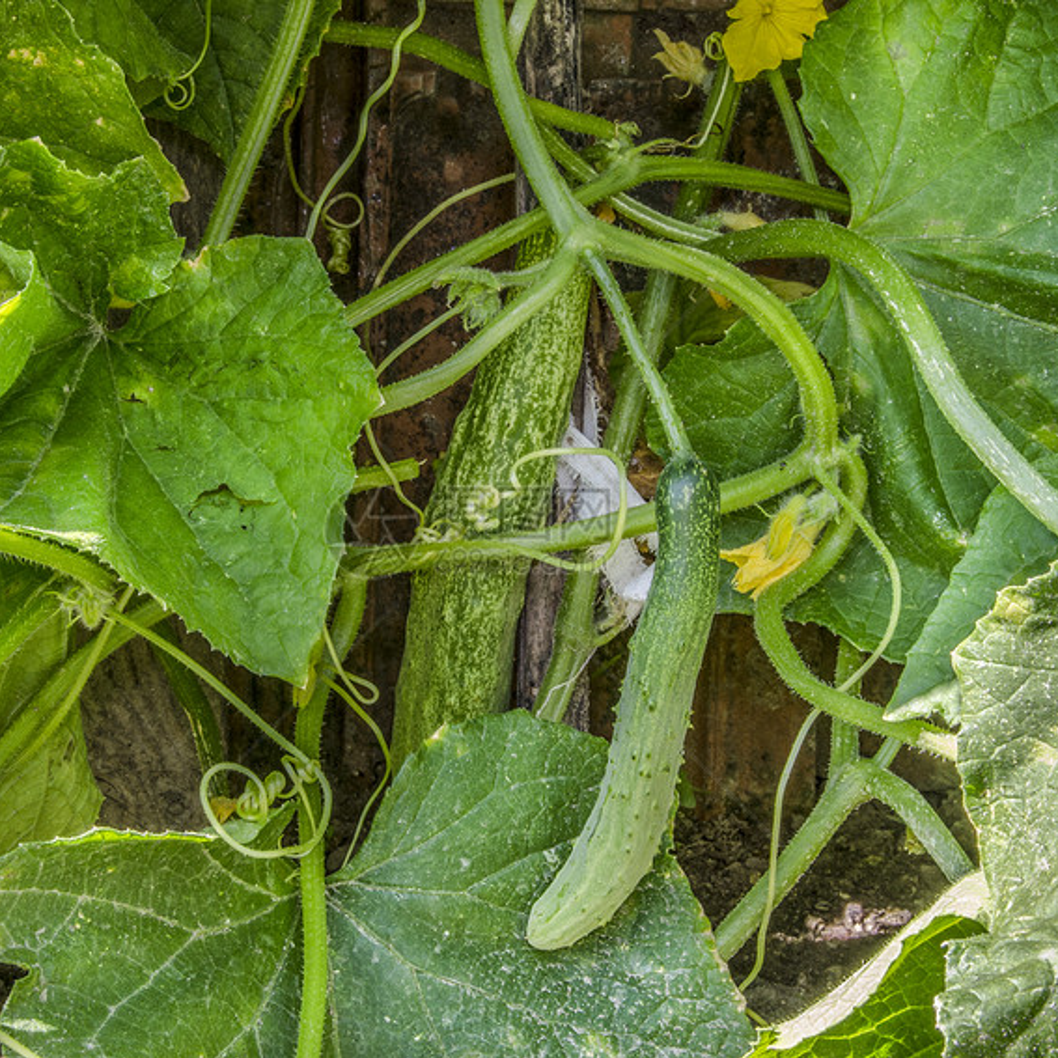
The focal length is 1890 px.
How big is the cucumber with spines at x=644, y=717 along its longest side (inches)? Just the number.
6.2

Measured side to side, is the long green cucumber at x=486, y=508 larger than 4.2 inches?
no

How far into the scene is the large green leaf at x=385, y=932, counting from the camera (inches)? Just the number.
26.0

Please report the distance between the lens and the cucumber with spines at x=644, y=717. Use inches. Just the number.
23.7

Measure the large green leaf at x=385, y=932 to the long green cucumber at x=486, y=508, straight line. Use inches. Just the number.
6.4

What's the range from the camera to the long green cucumber at x=486, y=508 (inches)? Just the number.
28.1

